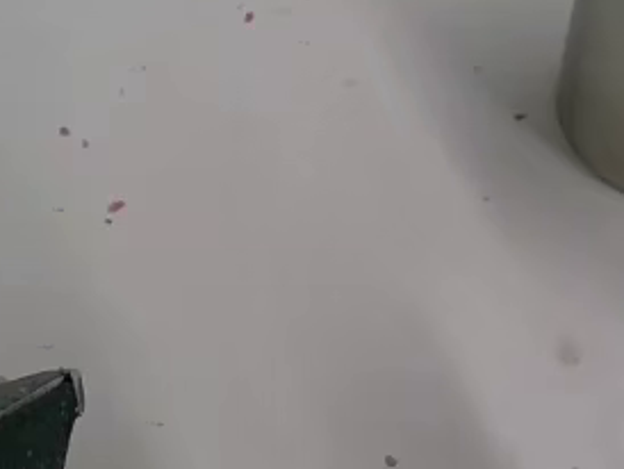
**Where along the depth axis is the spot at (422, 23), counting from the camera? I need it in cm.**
22.2

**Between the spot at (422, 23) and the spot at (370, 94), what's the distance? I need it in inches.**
1.0

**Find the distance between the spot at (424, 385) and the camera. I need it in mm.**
171

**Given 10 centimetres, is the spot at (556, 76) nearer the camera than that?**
No.

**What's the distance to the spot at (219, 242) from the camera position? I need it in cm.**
19.0

